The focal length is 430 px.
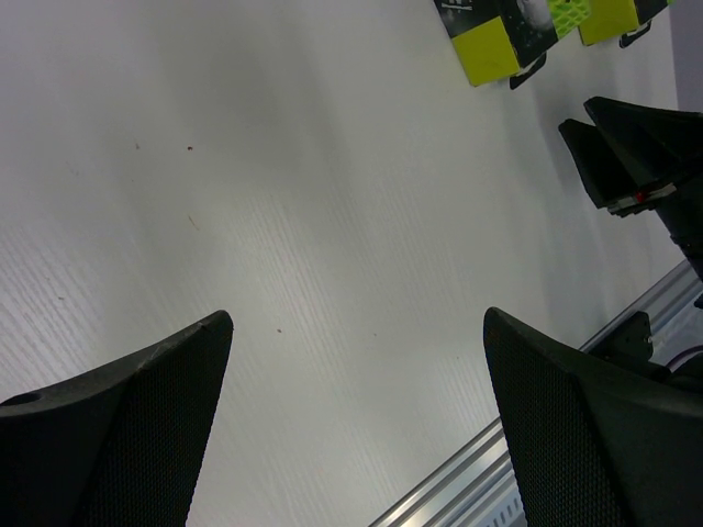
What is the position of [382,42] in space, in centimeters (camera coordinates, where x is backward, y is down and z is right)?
(-32.0, -16.7, 1.9)

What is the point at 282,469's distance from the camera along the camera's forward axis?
329mm

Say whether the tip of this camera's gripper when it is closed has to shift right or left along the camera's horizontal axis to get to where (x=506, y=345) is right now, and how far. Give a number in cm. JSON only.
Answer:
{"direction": "right", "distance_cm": 4.5}

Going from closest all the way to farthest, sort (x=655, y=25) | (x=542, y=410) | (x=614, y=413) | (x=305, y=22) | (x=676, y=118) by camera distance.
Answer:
(x=614, y=413)
(x=542, y=410)
(x=305, y=22)
(x=676, y=118)
(x=655, y=25)

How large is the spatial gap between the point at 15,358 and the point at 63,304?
0.037 metres

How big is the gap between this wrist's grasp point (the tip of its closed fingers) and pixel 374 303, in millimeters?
200

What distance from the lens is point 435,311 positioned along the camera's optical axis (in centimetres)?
38.1

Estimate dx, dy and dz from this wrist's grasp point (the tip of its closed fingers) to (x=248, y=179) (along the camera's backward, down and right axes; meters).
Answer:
(-0.138, -0.076, -0.071)

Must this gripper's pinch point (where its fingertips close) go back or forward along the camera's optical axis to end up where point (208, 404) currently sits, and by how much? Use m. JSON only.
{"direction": "back", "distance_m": 0.023}

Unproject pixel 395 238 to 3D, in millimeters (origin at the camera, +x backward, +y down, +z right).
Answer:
(-350, -22, 31)

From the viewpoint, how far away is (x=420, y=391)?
1.263 ft

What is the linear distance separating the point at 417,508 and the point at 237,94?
0.386 m

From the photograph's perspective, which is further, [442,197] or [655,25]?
[655,25]

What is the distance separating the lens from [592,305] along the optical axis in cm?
49.4

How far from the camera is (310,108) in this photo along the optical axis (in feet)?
0.985

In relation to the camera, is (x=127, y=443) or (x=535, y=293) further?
(x=535, y=293)

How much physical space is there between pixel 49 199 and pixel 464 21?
30.8 centimetres

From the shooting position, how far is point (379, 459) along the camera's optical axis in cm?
37.3

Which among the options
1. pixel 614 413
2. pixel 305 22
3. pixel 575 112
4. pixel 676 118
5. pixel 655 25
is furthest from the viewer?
pixel 655 25

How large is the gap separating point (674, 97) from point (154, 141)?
0.588 m

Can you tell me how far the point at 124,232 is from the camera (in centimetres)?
25.6

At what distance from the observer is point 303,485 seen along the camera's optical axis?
34.0cm

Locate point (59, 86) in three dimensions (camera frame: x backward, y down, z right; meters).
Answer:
(-0.231, -0.098, -0.162)

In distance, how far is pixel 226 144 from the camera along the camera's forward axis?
0.910 feet

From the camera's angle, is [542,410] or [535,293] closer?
[542,410]

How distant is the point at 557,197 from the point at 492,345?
0.354 m

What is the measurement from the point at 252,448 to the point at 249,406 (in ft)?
0.109
